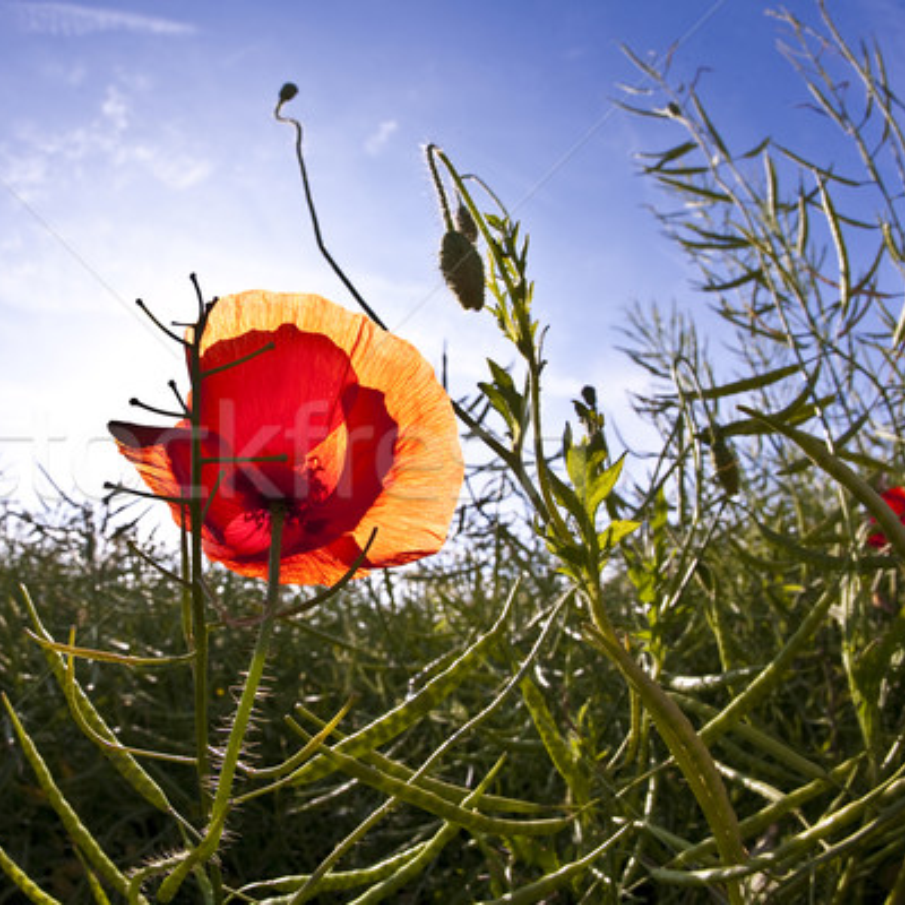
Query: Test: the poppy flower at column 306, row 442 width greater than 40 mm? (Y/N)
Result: Y
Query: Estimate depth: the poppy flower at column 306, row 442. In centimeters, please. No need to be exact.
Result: 26
